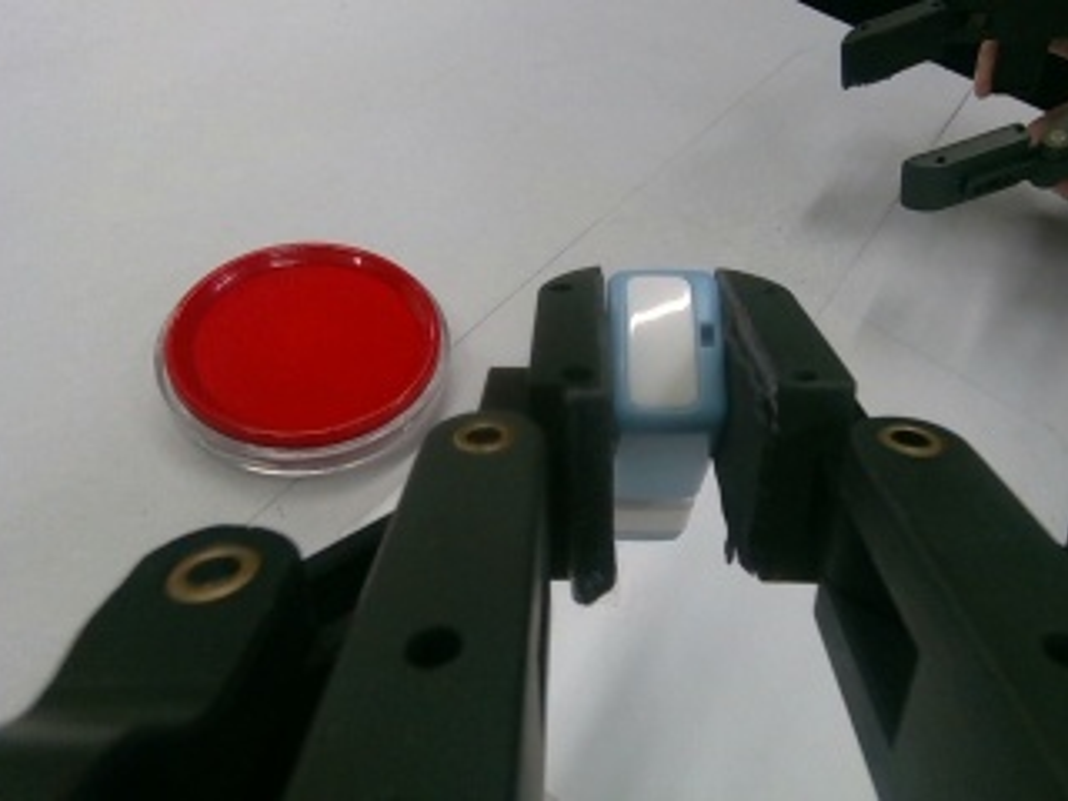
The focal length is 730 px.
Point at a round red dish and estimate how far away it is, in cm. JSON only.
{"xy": [302, 355], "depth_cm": 20.8}
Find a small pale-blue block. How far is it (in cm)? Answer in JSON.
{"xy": [665, 392], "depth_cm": 10.1}
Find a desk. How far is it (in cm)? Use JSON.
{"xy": [101, 151], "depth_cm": 25.7}
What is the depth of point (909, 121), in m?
0.387
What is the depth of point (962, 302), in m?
0.303
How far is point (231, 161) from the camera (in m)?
0.267
